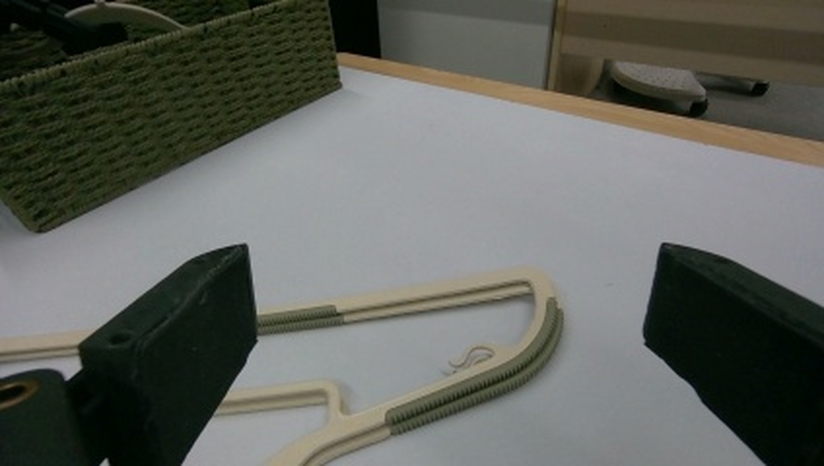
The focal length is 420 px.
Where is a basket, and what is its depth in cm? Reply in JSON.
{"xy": [115, 113], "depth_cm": 37.5}
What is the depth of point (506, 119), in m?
0.460
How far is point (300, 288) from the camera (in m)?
0.292
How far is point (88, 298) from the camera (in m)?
0.302
